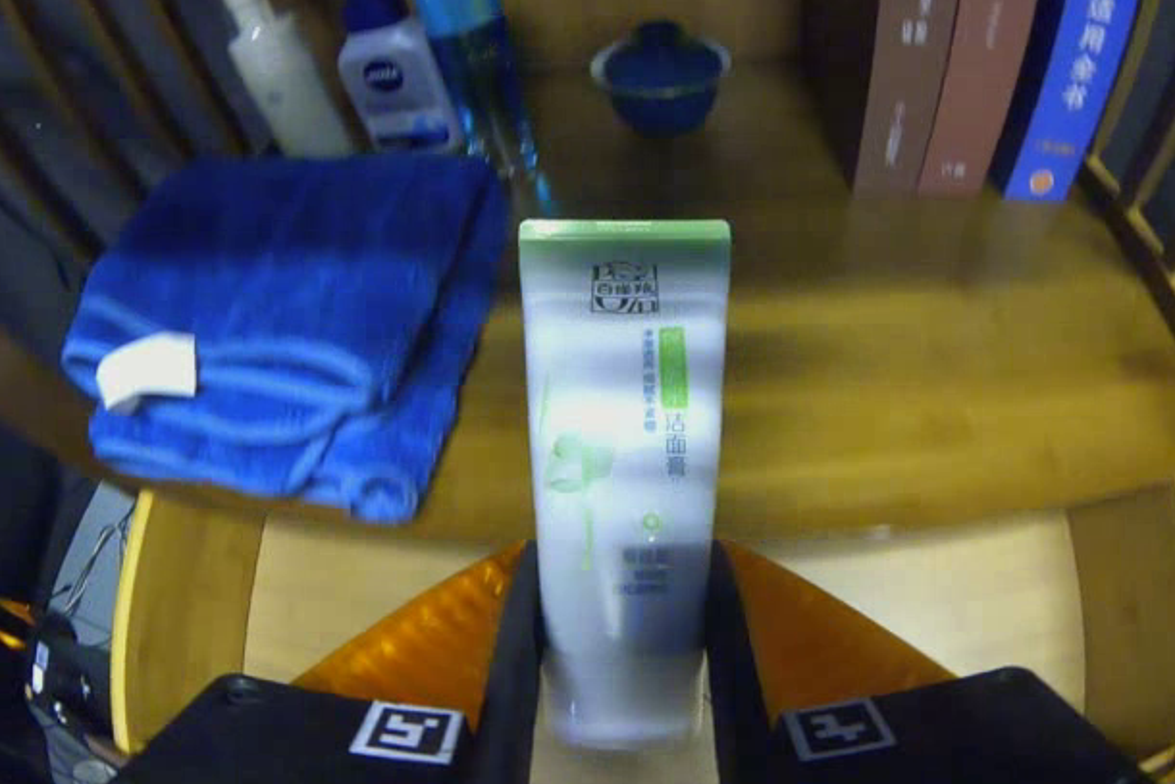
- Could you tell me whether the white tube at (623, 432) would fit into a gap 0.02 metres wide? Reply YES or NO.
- NO
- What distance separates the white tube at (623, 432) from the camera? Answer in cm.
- 10.9 centimetres
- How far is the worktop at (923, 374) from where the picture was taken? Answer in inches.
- 8.2 inches
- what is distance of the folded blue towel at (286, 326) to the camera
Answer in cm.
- 18.2 centimetres
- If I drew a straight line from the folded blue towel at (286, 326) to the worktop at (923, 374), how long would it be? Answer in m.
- 0.219 metres
